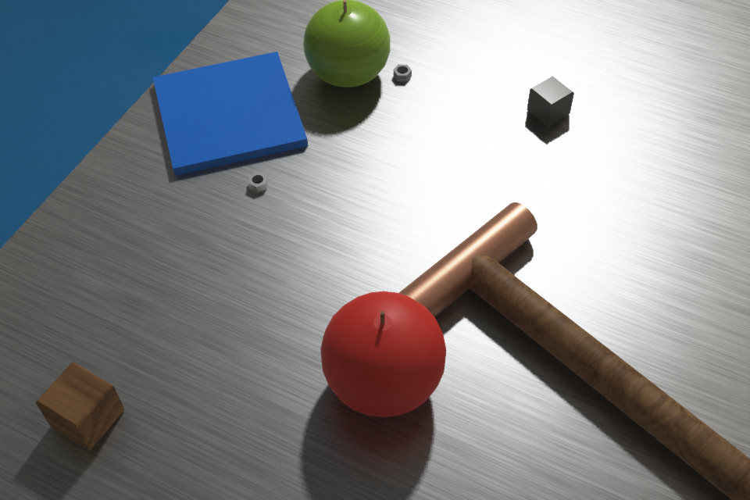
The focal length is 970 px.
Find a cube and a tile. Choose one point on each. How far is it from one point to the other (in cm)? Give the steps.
Cube: at (80, 405), depth: about 56.9 cm
Tile: at (228, 113), depth: about 74.6 cm
Offset in the image plane: about 20.5 cm
Depth offset = 74.6 - 56.9 = 17.7 cm
Total distance = sqrt(offset in the image plane^2 + depth offset^2) = sqrt(20.5^2 + 17.7^2) = 27.1 cm
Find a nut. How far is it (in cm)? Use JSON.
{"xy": [258, 178], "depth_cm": 71.3}
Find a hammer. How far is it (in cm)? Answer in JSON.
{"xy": [576, 346], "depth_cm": 59.7}
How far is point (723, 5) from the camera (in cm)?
82.5
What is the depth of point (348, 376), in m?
0.56
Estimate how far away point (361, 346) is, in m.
0.55
